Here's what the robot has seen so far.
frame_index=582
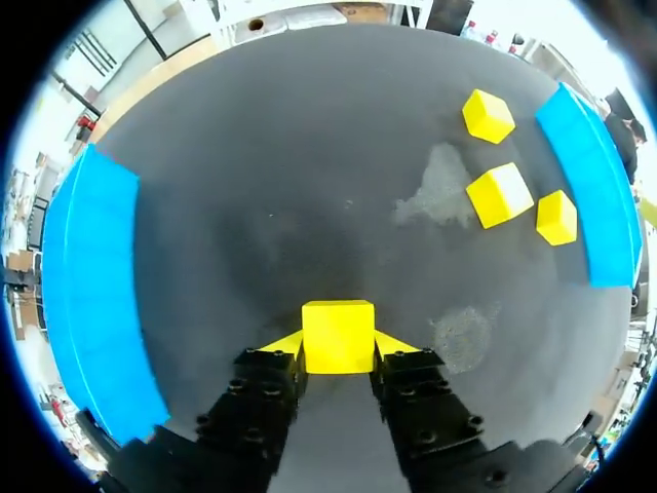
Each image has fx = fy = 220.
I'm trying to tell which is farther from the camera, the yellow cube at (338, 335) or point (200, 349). Point (200, 349)
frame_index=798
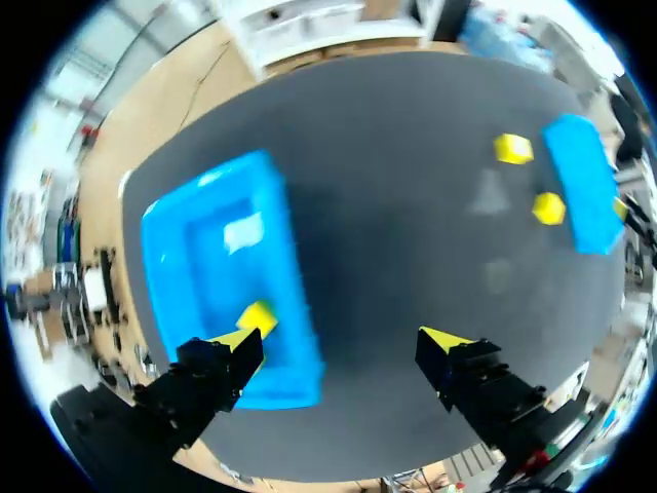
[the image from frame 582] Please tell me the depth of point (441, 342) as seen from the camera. 4.4 inches
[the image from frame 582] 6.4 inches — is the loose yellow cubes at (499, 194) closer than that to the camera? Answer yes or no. Yes
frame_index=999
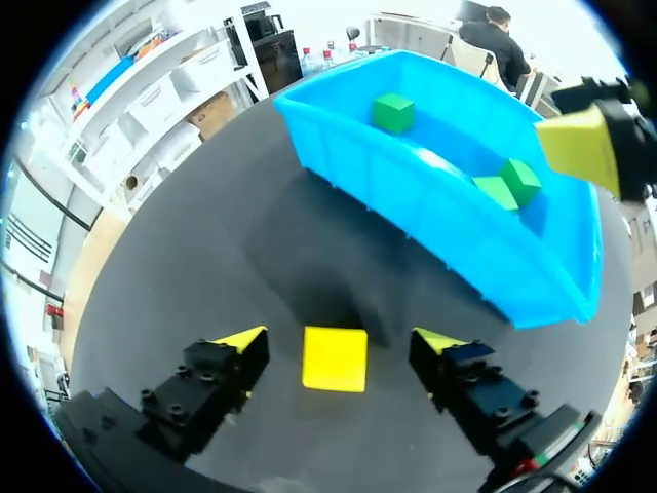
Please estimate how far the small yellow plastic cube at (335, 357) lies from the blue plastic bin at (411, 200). 3.6 inches
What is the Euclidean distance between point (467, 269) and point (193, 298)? 7.9 inches
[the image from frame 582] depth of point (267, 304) 4.5 inches
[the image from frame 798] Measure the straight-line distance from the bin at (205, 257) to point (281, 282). 5.8 inches
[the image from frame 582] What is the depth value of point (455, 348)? 4.4 inches
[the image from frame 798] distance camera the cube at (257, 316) 8.2 inches
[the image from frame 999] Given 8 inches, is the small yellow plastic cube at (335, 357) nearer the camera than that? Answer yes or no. Yes
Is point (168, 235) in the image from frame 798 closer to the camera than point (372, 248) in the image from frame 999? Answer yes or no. No
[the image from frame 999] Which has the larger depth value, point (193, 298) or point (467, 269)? Point (193, 298)
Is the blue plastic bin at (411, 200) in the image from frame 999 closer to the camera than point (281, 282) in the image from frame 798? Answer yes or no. Yes
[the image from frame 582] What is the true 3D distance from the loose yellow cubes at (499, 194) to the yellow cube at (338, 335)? 4.5 inches
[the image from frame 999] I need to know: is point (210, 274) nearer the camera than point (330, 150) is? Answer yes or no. No
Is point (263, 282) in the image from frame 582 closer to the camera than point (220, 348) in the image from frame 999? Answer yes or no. No
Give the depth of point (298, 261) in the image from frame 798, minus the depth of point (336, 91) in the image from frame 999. 3.7 inches
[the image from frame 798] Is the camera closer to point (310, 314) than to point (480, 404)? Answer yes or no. No
